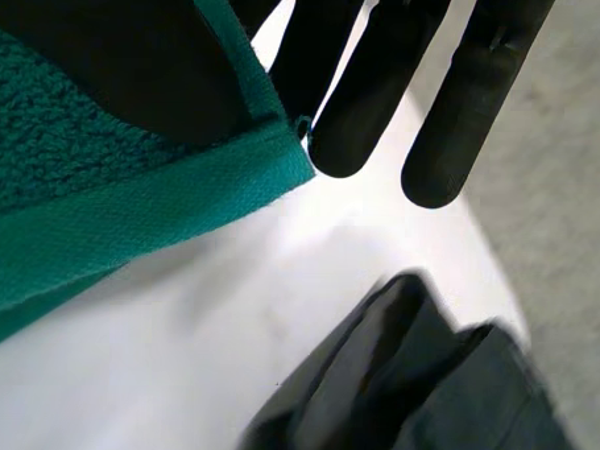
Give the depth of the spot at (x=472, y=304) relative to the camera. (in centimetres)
It's 47.5 centimeters away.
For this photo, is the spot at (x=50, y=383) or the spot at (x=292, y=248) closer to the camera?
Looks like the spot at (x=50, y=383).
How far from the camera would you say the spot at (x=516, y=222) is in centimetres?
Somewhere near 56.8 centimeters.
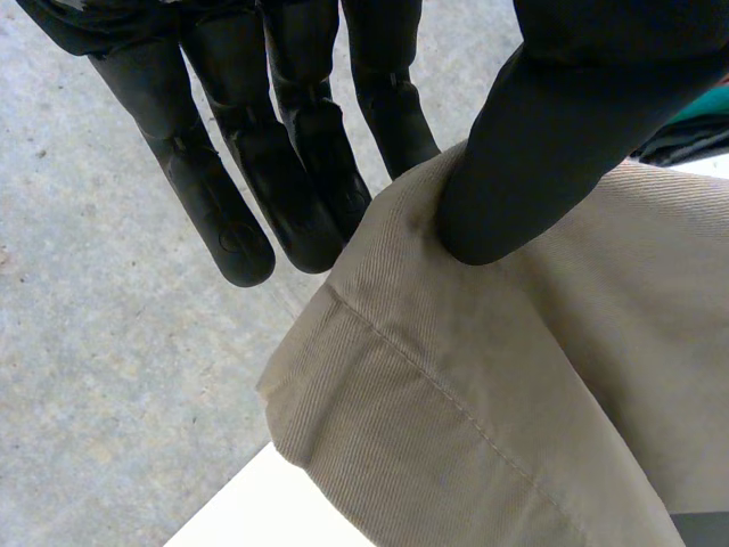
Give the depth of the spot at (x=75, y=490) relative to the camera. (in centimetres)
It's 55.1 centimeters away.
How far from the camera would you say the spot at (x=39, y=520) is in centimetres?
Somewhere near 53.4 centimeters.
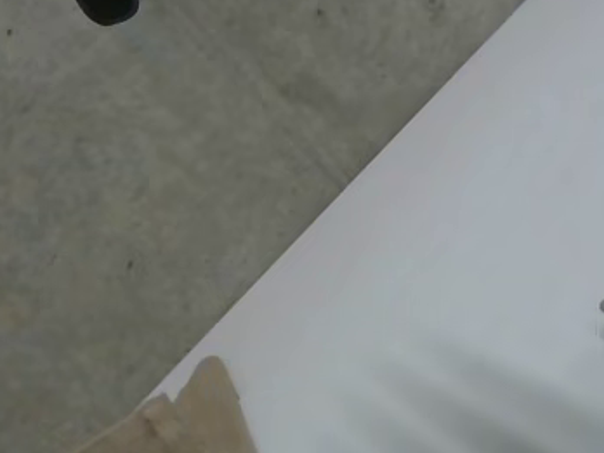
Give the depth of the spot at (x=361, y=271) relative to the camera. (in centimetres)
It's 53.3 centimeters away.
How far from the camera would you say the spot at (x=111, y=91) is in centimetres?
Somewhere near 63.5 centimeters.
